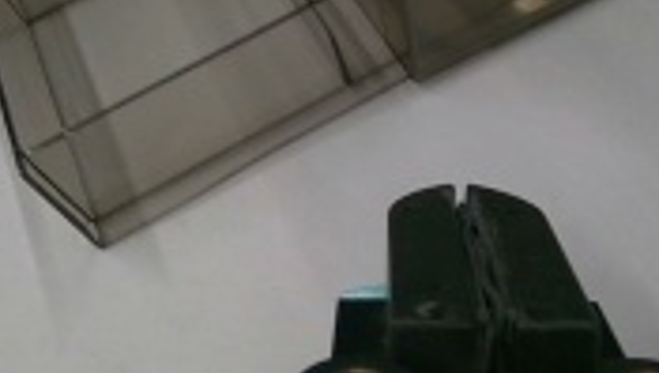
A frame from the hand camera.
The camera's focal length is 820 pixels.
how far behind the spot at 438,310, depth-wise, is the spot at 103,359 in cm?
about 9.1 cm
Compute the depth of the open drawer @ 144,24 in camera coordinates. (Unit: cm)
about 21.4 cm
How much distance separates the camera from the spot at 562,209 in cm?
about 15.8 cm
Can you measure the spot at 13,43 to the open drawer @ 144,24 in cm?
about 3.3 cm
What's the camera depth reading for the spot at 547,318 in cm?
about 7.1 cm
